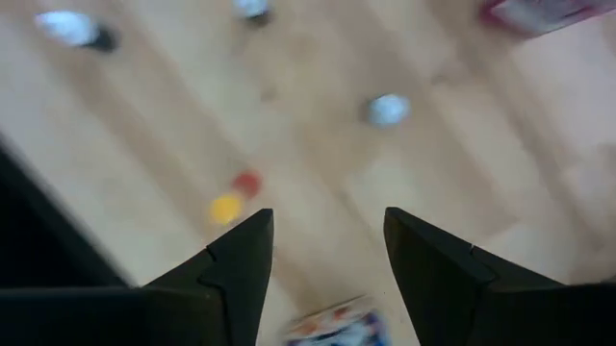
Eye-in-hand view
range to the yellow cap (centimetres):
23.5
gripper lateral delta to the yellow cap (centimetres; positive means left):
7.1
